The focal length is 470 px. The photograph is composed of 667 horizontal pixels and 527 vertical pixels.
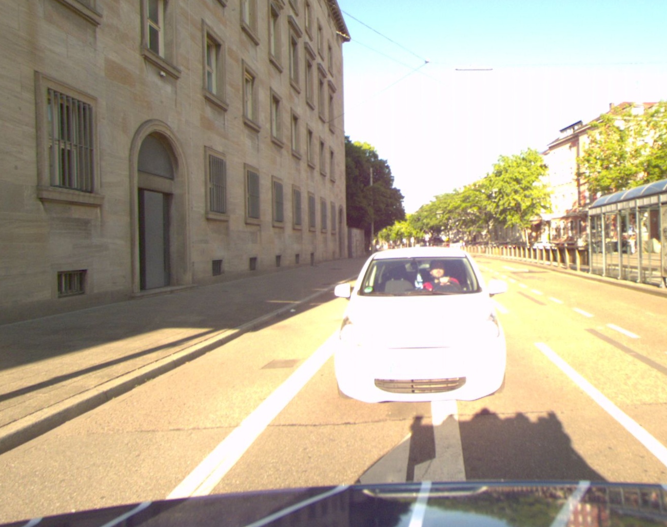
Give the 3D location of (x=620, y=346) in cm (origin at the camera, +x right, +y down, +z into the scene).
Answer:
(432, 125, 634)

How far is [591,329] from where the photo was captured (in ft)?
24.9

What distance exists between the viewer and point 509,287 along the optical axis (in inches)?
597

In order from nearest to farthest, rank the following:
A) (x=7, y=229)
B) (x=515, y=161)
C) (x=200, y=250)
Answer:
(x=7, y=229), (x=200, y=250), (x=515, y=161)

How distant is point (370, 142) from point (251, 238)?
44.5 m

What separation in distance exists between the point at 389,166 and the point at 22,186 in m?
54.1

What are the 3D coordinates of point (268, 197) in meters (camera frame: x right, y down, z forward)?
(-2.71, -3.07, 22.53)

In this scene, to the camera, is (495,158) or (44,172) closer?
(44,172)

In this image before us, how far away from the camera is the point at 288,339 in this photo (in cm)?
884

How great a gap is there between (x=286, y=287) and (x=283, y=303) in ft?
12.7

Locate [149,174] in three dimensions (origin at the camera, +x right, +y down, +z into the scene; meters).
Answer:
(-4.84, -2.48, 14.11)

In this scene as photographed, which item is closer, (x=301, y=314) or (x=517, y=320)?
(x=517, y=320)

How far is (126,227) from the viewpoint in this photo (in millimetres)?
12741

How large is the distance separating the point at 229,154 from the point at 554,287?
12.7m

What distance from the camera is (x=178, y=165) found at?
49.6ft

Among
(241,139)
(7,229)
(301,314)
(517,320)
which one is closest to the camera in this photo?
(517,320)

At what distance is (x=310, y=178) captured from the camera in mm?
29811

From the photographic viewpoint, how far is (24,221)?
993 centimetres

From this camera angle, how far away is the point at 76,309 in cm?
1112

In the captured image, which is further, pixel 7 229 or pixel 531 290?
pixel 531 290

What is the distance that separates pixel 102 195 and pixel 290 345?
639cm

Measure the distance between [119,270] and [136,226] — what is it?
1281 mm

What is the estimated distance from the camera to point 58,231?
10685 mm
